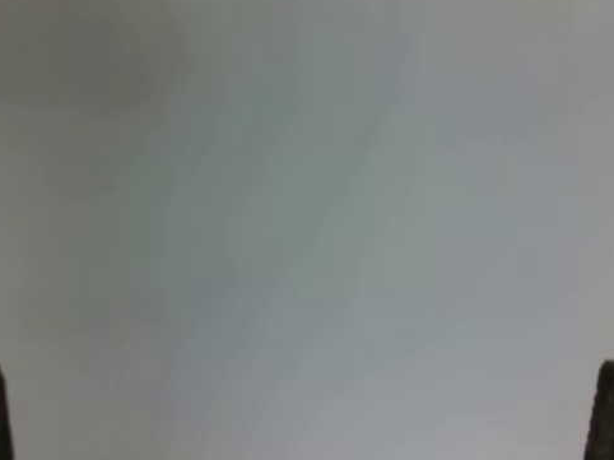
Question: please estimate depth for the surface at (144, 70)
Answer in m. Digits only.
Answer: 0.29

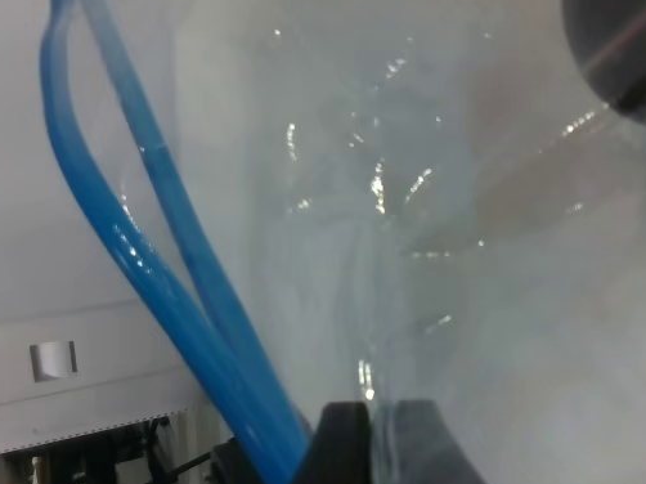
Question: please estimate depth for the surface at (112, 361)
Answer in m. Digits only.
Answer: 1.89

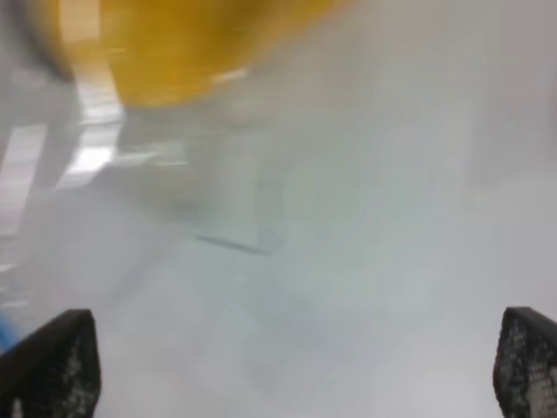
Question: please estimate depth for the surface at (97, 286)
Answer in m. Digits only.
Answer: 0.27

